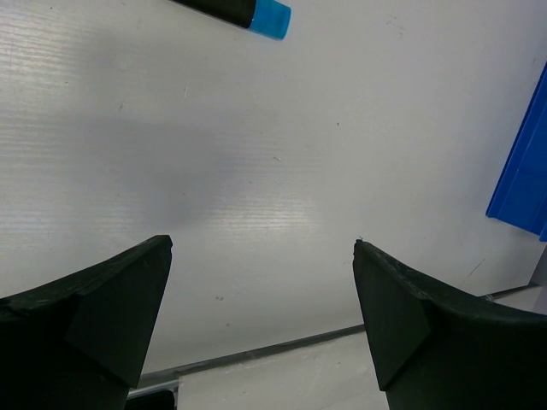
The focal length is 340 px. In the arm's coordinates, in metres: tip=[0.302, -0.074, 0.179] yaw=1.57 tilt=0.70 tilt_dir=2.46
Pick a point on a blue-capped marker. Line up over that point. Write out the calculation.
Blue-capped marker: pixel (267, 17)
Spot straight below the gripper: (177, 166)
Error right in the image ≈ 0.077 m
Error up in the image ≈ 0.117 m
Image right, in the arm's axes = (cos(yaw), sin(yaw)) = (cos(1.57), sin(1.57)) = (0.001, 1.000)
Image up, in the arm's axes = (-sin(yaw), cos(yaw)) = (-1.000, 0.001)
Move = error right * image right + error up * image up = 0.077 * (0.001, 1.000) + 0.117 * (-1.000, 0.001) = (-0.117, 0.077) m
Goal = tip + move = (0.302, -0.074) + (-0.117, 0.077) = (0.185, 0.003) m
Distance to move = sqrt((-0.117)^2 + 0.077^2) = 0.140 m
Lined up before the move (within 0.02 m)? 0.140 >= 0.02, so no
